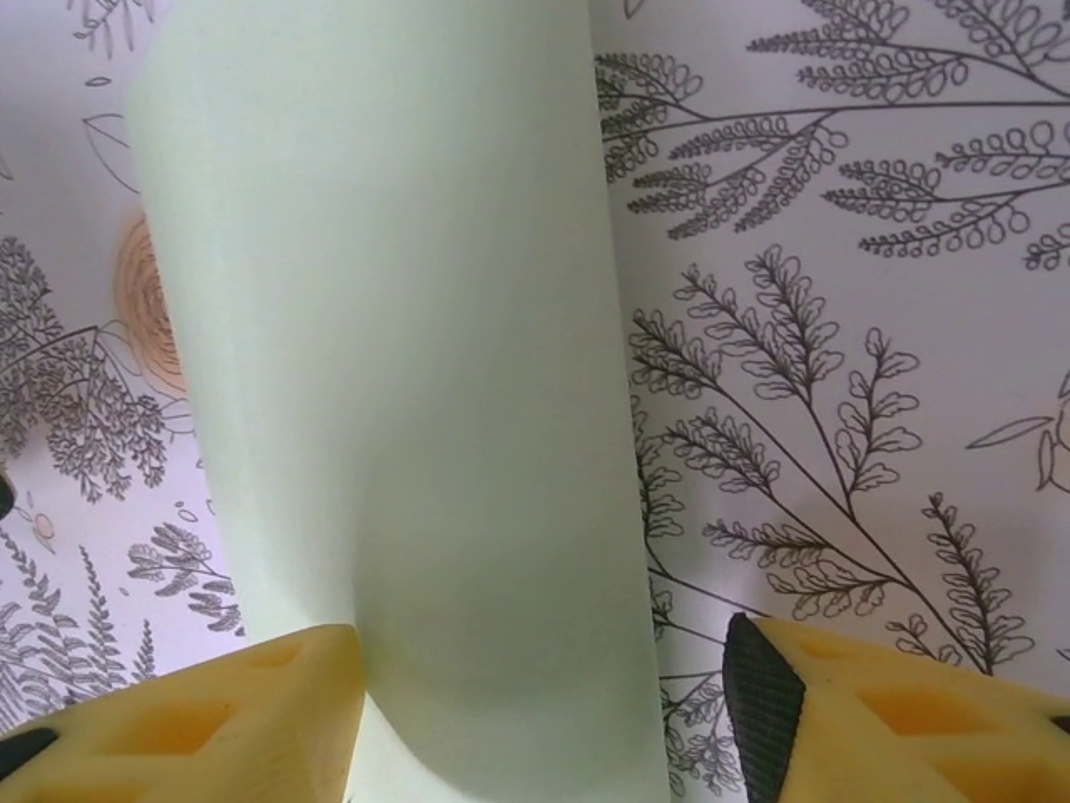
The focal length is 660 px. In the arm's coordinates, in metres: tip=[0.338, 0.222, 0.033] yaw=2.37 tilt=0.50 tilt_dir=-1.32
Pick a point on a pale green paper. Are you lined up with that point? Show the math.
Pale green paper: pixel (373, 188)
Going straight down, the gripper lands at: (548, 649)
Error right in the image: about -0.016 m
Error up in the image: about 0.062 m
Image right, in the arm's axes = (cos(yaw), sin(yaw)) = (cos(2.37), sin(2.37)) = (-0.717, 0.697)
Image up, in the arm's axes = (-sin(yaw), cos(yaw)) = (-0.697, -0.717)
Move = error right * image right + error up * image up = -0.016 * (-0.717, 0.697) + 0.062 * (-0.697, -0.717) = (-0.032, -0.056) m
Goal = tip + move = (0.338, 0.222) + (-0.032, -0.056) = (0.306, 0.166) m
Length of the move = sqrt((-0.032)^2 + (-0.056)^2) = 0.064 m
Lined up (within 0.02 m)? 0.064 >= 0.02, so no
